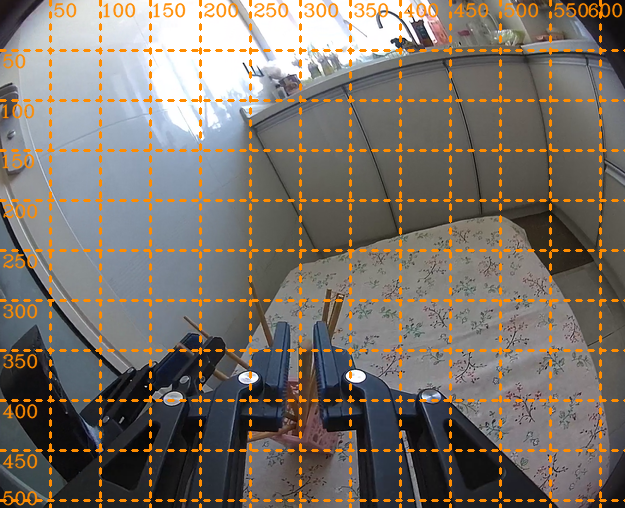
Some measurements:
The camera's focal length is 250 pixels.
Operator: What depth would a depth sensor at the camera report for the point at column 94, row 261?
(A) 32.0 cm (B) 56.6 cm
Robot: (A) 32.0 cm
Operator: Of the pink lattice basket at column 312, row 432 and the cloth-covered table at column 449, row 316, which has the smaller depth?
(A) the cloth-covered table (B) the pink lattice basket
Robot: (B) the pink lattice basket
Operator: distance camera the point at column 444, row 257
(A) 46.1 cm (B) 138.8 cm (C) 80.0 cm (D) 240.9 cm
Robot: (A) 46.1 cm
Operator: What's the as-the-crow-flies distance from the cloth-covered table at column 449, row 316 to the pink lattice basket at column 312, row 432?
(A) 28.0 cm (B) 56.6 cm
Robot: (A) 28.0 cm
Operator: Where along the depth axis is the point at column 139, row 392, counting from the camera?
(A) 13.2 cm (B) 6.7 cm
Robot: (A) 13.2 cm
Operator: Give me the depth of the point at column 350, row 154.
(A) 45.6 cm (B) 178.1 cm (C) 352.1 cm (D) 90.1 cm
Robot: (D) 90.1 cm
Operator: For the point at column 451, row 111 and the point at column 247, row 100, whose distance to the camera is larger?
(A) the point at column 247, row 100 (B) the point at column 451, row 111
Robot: (A) the point at column 247, row 100
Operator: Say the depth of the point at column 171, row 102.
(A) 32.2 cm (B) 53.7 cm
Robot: (B) 53.7 cm
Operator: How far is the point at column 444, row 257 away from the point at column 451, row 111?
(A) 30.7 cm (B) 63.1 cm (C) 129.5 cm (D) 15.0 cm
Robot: (B) 63.1 cm
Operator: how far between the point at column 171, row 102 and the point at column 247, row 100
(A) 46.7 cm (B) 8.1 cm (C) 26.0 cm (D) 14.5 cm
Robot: (A) 46.7 cm
